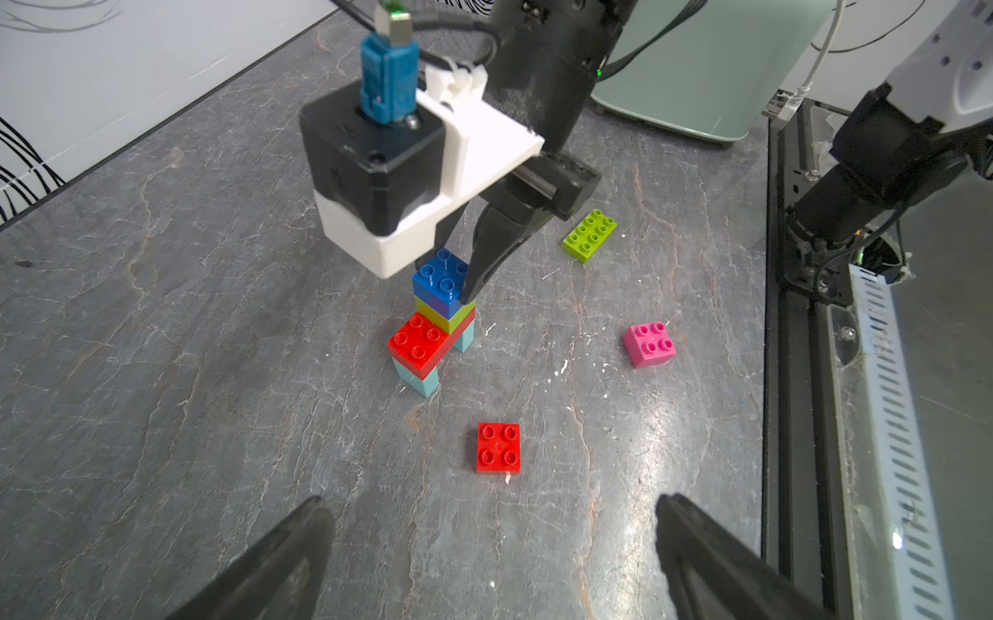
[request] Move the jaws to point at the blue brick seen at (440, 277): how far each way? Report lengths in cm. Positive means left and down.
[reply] (3.4, -0.5)
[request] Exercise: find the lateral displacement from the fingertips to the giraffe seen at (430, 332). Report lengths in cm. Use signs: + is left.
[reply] 4.5
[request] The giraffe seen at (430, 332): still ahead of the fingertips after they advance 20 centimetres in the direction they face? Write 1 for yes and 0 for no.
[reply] 0
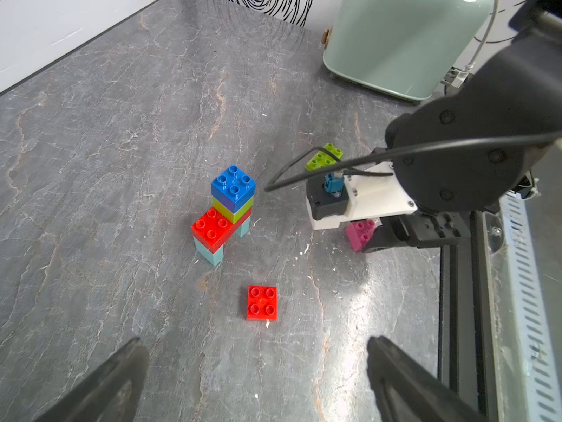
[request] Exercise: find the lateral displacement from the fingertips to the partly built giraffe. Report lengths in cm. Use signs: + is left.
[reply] 3.4
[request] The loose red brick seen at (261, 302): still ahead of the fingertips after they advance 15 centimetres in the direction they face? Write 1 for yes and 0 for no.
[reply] 0
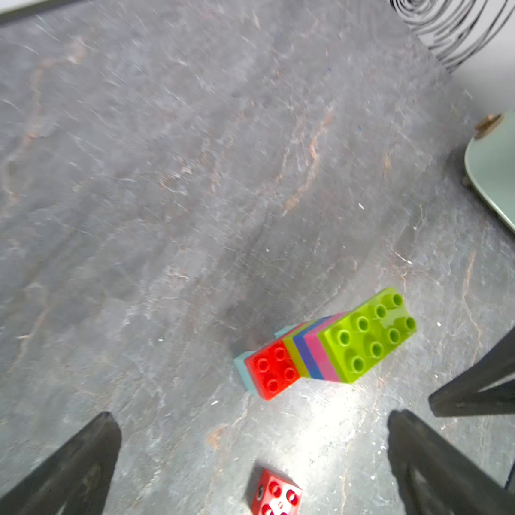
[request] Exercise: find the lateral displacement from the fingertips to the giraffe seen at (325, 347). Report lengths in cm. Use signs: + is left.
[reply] -4.4
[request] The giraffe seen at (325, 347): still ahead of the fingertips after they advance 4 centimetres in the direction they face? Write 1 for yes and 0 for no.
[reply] 1
